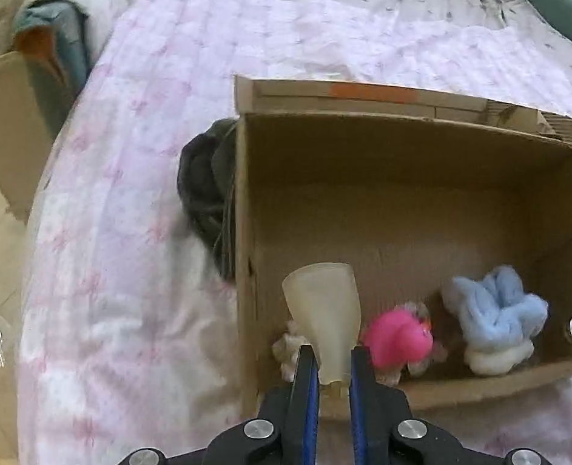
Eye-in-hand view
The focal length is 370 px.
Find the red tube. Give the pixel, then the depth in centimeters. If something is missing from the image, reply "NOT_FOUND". NOT_FOUND
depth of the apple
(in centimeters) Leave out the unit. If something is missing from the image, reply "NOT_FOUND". NOT_FOUND
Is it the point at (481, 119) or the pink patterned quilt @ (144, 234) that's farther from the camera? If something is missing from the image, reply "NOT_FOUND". point at (481, 119)
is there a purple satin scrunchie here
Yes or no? no
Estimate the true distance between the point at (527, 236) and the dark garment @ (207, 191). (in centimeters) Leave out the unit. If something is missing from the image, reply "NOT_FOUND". 31.6
